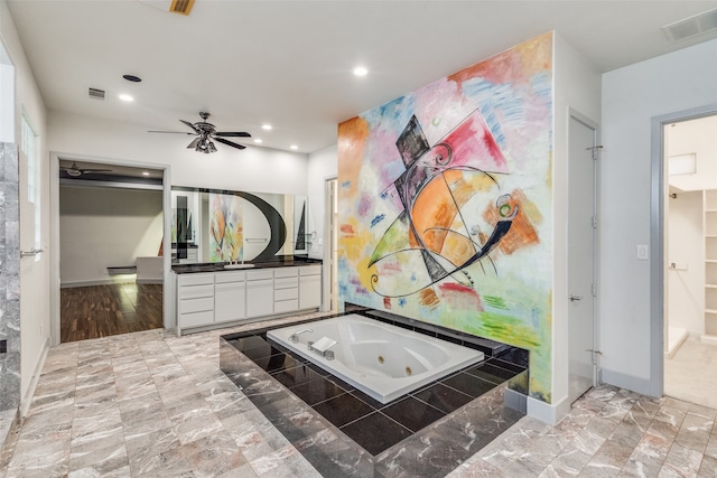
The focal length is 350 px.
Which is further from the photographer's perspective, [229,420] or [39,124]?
[39,124]

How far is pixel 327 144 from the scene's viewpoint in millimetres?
5336

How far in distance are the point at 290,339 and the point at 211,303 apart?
2.15 m

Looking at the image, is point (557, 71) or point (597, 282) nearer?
point (557, 71)

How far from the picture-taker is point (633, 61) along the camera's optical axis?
270 cm

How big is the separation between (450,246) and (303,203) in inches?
136

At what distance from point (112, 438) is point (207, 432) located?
0.57 meters

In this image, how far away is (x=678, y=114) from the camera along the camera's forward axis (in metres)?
2.57

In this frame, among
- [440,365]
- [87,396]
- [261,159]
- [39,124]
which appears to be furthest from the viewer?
[261,159]

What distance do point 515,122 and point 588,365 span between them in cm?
199

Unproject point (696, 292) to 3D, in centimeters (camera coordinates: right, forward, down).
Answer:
(388, 403, 62)

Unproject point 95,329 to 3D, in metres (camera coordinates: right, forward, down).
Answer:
(-3.37, 4.50, 1.16)

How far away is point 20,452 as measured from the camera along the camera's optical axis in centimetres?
204

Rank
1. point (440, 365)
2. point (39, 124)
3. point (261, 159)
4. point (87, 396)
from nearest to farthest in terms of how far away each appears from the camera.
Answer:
point (440, 365) < point (87, 396) < point (39, 124) < point (261, 159)

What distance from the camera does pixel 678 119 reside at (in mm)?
2574

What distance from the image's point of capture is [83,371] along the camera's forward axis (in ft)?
10.5

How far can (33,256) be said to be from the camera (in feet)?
9.55

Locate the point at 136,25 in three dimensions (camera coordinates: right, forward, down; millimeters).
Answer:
(-1451, 2291, -1396)

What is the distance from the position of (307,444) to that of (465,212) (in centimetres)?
198

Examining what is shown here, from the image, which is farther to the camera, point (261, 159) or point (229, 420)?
point (261, 159)

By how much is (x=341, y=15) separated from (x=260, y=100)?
167cm

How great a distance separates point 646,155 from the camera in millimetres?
2717

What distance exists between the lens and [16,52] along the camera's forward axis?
7.75ft
